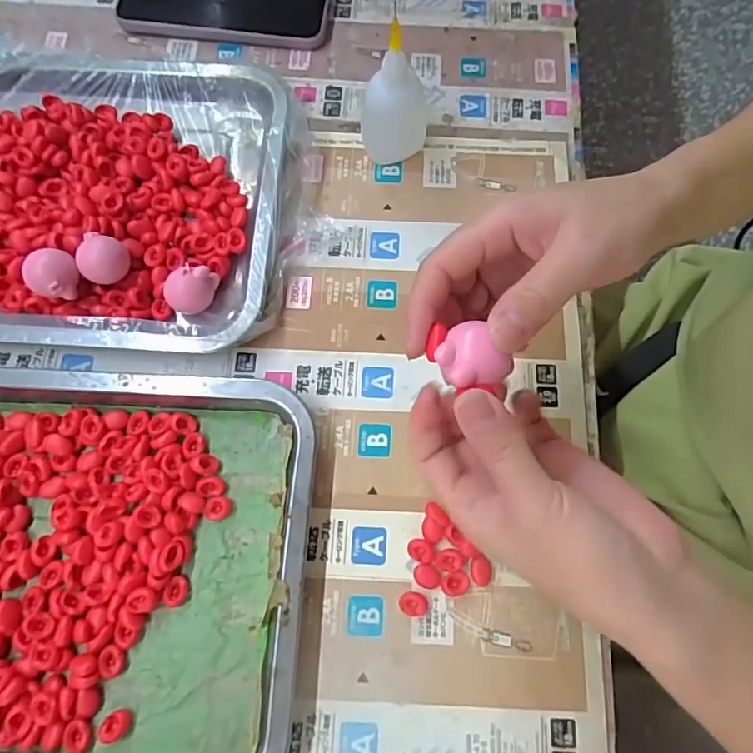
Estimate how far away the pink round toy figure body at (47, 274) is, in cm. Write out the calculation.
Edges: (21, 275), (79, 275)
True size ≈ 3.5 cm
Apparent size = 79 - 21 = 58 px
Focal length ≈ 540 px
Depth = focal length · true size / apparent size = 540 · 3.5 / 58 = 32.6 cm
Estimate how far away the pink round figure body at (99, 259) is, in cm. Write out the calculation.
Edges: (74, 259), (131, 259)
True size ≈ 3.5 cm
Apparent size = 131 - 74 = 57 px
Depth = focal length · true size / apparent size = 540 · 3.5 / 57 = 33.2 cm
